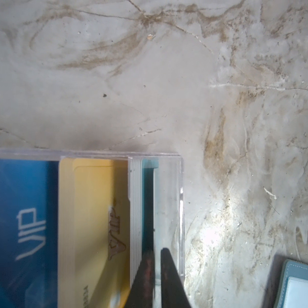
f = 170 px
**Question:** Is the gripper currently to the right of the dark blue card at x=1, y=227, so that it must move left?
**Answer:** Yes

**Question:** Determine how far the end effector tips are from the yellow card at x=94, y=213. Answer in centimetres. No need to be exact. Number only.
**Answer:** 4

